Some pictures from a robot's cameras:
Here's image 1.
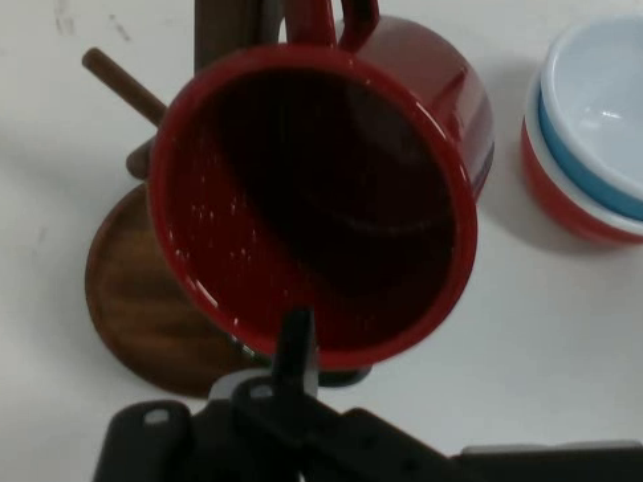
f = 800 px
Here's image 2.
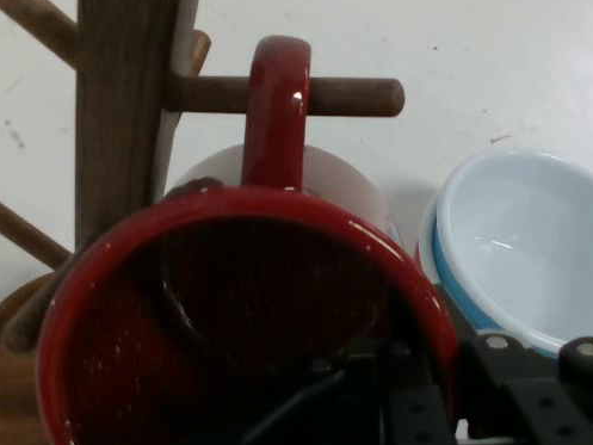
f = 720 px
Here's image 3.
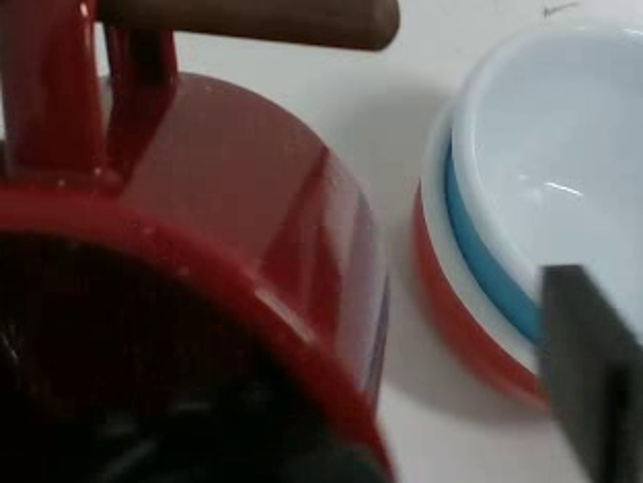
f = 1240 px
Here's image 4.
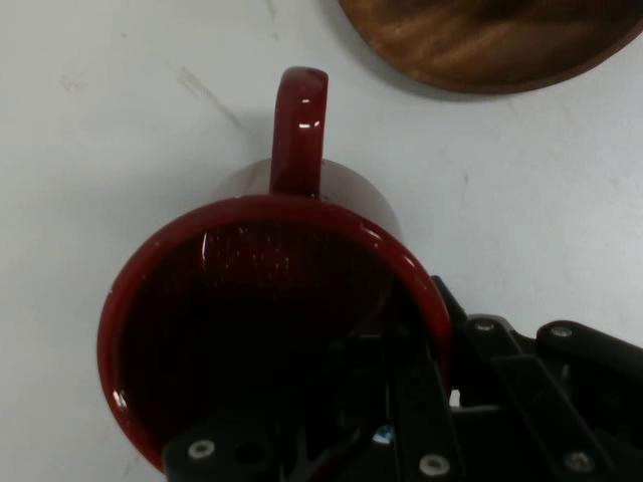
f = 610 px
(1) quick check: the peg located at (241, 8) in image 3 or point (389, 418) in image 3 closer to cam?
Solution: Looks like the peg located at (241, 8) in image 3.
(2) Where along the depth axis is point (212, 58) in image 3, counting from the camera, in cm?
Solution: Approximately 52.3 centimetres.
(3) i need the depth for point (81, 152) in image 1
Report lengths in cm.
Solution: Somewhere near 49.0 centimetres.
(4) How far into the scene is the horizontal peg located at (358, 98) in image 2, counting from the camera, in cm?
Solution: Its depth is about 16.8 centimetres.
